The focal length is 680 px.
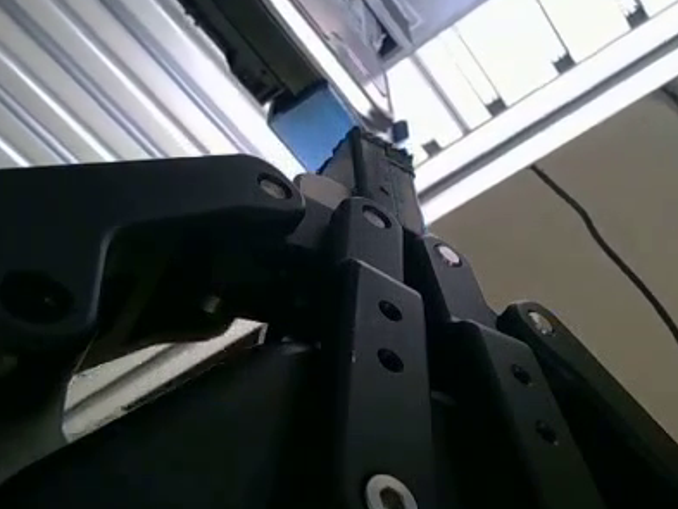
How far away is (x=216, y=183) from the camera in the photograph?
3.94 inches

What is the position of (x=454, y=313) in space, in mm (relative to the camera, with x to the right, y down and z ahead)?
(18, 9, 104)

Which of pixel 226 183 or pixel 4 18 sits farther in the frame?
pixel 4 18

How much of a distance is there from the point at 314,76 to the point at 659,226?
1.19m

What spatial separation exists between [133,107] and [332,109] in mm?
202

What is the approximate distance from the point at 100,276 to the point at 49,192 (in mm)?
15

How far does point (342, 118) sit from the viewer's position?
18.1 cm

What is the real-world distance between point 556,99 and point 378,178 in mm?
240

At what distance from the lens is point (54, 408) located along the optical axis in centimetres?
7.2

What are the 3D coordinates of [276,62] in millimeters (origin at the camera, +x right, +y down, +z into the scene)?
(-16, -50, 175)

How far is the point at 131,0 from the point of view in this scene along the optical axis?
1.031ft

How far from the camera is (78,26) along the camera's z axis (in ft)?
1.06

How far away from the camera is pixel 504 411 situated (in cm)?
8.2

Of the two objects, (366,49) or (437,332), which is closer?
(437,332)

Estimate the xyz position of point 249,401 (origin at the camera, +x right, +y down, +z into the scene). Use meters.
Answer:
(-0.010, 0.016, 0.076)

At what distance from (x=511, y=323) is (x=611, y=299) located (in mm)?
1364

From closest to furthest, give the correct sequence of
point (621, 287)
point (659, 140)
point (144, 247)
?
point (144, 247) → point (659, 140) → point (621, 287)

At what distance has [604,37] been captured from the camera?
0.33 meters

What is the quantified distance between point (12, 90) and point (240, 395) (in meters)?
0.32

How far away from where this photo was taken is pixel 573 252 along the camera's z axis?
1303 millimetres

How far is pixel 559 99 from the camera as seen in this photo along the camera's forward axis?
0.35 metres

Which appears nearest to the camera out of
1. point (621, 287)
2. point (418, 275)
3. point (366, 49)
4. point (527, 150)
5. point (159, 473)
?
point (159, 473)

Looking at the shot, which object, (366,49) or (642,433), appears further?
(366,49)
